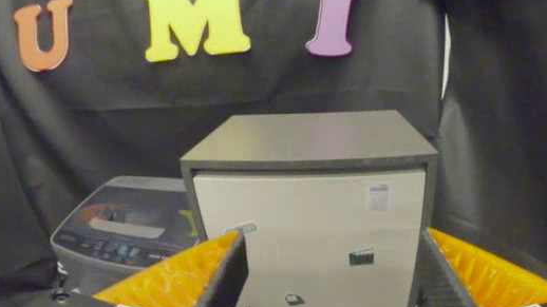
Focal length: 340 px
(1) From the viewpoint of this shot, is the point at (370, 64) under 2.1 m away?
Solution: Yes
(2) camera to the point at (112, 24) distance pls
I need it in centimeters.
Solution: ~88.2 cm
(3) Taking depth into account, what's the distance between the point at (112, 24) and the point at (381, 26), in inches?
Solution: ~32.1 in
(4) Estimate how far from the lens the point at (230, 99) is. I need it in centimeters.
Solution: ~98.8 cm
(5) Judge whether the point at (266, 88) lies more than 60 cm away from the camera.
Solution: Yes
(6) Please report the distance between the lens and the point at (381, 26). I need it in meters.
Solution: ~0.877 m
